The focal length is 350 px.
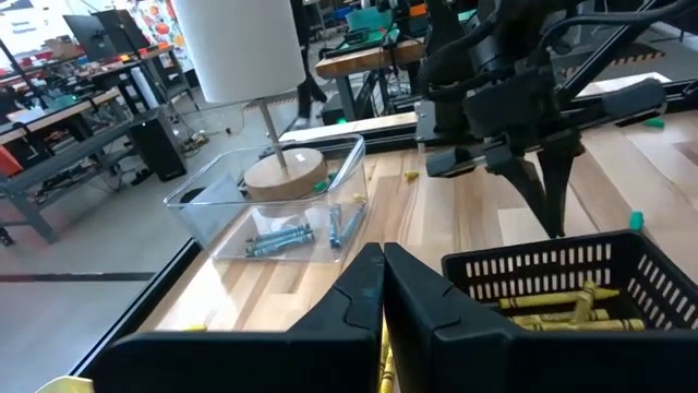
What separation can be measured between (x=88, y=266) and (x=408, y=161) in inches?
104.35

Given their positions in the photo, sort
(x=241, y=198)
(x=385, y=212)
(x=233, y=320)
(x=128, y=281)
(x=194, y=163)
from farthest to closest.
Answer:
(x=194, y=163) > (x=128, y=281) > (x=241, y=198) > (x=385, y=212) > (x=233, y=320)

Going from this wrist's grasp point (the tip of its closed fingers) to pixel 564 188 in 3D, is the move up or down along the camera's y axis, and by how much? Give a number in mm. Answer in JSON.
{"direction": "up", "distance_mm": 29}

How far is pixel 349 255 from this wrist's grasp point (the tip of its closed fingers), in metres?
0.325

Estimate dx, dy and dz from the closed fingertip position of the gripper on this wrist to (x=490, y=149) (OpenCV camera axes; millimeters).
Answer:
(111, -63, 199)

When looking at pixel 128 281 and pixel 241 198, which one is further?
pixel 128 281

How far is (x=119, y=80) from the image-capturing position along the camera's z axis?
365.2 centimetres

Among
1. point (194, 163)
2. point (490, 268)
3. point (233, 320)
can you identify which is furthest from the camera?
point (194, 163)

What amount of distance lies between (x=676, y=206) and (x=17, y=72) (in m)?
4.533

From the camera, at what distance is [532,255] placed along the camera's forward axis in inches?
11.49

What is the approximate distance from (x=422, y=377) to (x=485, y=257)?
249 millimetres

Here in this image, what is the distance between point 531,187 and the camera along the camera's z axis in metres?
0.298

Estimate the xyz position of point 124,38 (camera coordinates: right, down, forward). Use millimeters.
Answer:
(-2633, -1869, 4067)

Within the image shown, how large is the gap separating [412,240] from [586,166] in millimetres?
259

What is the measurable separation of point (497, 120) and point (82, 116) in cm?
409.3

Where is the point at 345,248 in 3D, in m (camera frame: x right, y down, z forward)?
(-0.007, 0.059, 0.432)

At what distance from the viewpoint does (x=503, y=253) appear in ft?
0.963

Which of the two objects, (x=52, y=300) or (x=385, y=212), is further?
(x=52, y=300)

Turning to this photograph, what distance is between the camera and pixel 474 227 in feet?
1.368

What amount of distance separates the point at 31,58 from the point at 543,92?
4892 millimetres

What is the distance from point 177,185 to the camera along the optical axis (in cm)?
325.7

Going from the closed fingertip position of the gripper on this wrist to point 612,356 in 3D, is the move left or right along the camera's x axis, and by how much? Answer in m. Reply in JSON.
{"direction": "right", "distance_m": 0.016}

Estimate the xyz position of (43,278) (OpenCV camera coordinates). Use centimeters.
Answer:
(-211.1, 54.3, 239.5)

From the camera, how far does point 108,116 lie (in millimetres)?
3515

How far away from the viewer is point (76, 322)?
1.902 metres

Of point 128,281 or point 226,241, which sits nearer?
point 226,241

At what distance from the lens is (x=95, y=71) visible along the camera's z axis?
348.6cm
